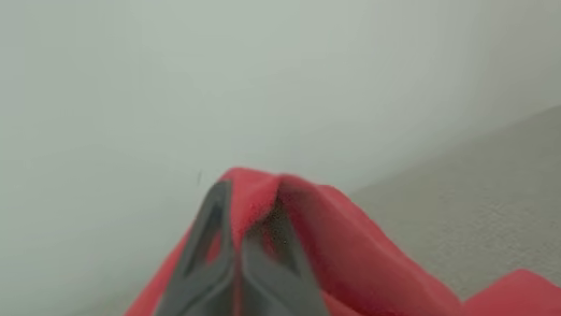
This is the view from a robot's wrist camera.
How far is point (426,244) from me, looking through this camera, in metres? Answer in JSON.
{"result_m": 0.398}

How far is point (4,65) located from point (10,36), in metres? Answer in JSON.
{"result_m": 0.025}

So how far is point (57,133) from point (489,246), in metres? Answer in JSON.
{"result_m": 0.374}

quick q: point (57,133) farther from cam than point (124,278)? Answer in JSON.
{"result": false}

